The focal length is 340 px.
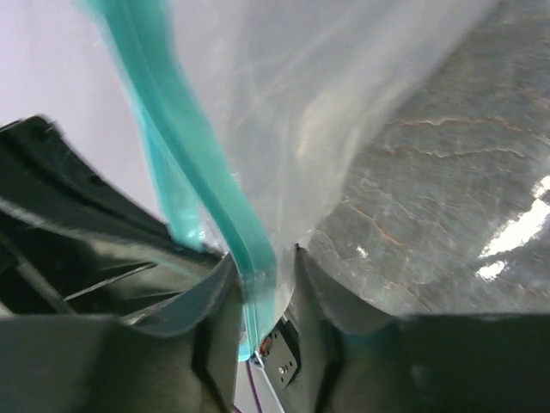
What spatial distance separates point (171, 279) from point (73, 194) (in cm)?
5.9

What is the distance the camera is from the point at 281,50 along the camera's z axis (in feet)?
1.231

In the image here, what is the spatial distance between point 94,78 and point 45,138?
394mm

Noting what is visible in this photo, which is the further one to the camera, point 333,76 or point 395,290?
point 333,76

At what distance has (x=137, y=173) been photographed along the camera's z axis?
0.613 metres

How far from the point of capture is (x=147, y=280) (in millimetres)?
165

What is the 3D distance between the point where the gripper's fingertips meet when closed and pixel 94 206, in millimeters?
84

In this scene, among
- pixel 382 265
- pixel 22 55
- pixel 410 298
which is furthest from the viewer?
pixel 22 55

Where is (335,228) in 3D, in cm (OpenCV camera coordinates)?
(6.1, 2.1, 33.0)

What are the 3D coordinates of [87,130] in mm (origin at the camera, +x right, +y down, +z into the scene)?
(-294, -121, 526)

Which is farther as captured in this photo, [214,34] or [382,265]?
[214,34]

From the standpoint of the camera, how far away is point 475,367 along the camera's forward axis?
0.031 meters

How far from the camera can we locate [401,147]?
25.6 centimetres

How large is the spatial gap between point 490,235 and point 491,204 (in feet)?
0.064

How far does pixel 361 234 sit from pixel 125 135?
44.0 centimetres

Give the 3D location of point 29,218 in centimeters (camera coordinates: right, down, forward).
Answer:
(-10.0, 0.5, 13.7)

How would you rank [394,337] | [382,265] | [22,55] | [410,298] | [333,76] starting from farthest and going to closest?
[22,55] > [333,76] > [382,265] > [410,298] > [394,337]

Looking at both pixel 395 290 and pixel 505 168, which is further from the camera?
pixel 395 290

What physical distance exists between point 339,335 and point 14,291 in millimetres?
167

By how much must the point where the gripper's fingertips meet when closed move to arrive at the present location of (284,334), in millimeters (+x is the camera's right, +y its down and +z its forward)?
(16, 140, 276)

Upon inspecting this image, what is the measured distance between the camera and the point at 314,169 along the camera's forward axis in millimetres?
343

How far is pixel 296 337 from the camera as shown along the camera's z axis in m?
0.414

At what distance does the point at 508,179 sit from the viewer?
0.642 feet

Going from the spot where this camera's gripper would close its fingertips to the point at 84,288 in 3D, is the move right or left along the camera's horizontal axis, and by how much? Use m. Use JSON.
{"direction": "left", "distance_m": 0.091}

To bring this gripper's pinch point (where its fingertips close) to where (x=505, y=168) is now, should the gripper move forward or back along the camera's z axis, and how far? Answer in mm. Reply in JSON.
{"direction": "forward", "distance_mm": 47}

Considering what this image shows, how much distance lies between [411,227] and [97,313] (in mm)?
217

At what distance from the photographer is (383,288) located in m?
0.286
